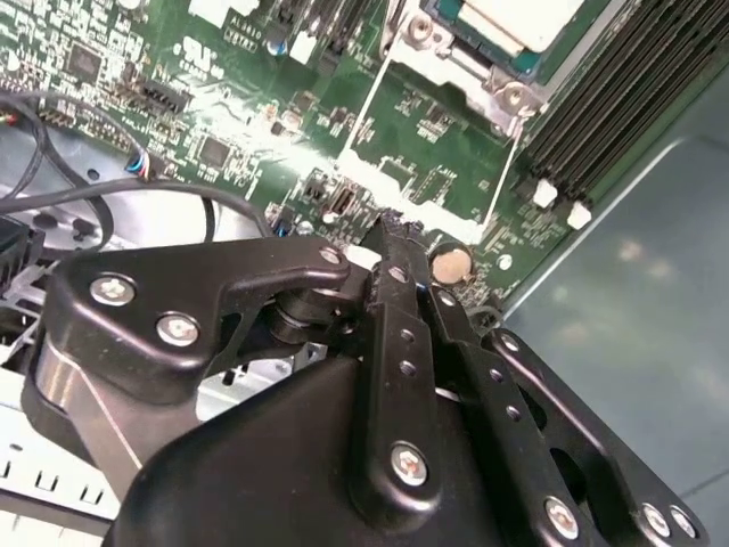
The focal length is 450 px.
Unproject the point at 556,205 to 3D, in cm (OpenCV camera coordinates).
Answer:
(8.3, -2.8, 19.3)

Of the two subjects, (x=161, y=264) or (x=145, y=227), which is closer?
(x=161, y=264)

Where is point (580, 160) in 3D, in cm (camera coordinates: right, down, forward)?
(9.5, -4.9, 19.6)

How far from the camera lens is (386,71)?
0.592ft

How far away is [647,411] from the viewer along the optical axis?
0.863ft

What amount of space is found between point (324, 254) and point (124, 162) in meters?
0.145

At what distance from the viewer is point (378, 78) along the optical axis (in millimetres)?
174

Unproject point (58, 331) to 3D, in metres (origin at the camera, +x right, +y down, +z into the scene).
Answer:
(-0.045, 0.009, 0.066)

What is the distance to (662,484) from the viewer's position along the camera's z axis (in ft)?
0.294

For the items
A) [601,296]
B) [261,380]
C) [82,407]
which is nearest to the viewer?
[82,407]

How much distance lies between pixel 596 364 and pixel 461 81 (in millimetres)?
168

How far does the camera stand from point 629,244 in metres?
0.190

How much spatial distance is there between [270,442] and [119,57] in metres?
0.179

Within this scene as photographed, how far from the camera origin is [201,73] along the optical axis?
0.181 m

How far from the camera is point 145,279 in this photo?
0.246 feet

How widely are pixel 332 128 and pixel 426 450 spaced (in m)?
0.155

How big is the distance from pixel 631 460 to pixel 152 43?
0.674 feet

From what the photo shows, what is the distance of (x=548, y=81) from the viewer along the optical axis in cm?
17.9

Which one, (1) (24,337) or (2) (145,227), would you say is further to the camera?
(2) (145,227)

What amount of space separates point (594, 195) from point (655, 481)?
5.89 inches

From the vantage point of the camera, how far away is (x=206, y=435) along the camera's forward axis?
0.198 ft

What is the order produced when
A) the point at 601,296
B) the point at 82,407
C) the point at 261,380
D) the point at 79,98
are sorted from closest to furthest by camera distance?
the point at 82,407 < the point at 261,380 < the point at 79,98 < the point at 601,296

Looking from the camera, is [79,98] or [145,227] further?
[145,227]
